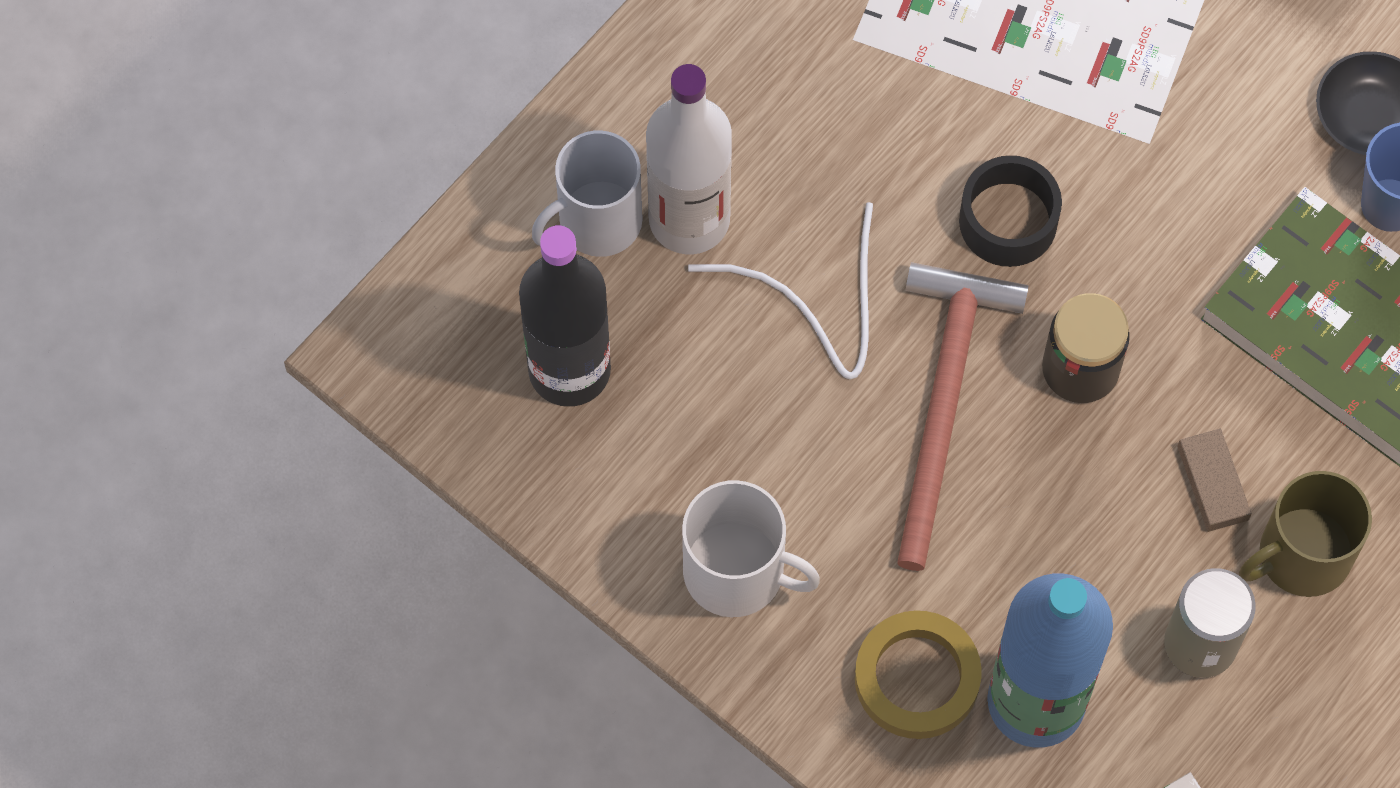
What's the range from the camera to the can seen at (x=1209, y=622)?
About 10.8 ft.
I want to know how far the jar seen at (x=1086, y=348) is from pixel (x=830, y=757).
About 1.4 ft.
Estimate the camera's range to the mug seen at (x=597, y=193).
About 11.7 ft.
